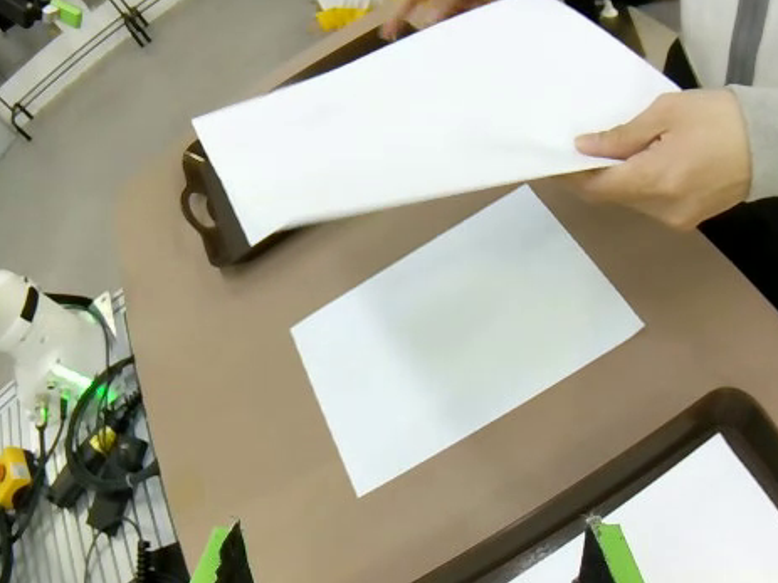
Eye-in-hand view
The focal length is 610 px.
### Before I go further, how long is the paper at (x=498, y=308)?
I'd put the paper at (x=498, y=308) at 11.6 inches.

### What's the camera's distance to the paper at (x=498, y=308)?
Roughly 22.2 inches from the viewpoint.

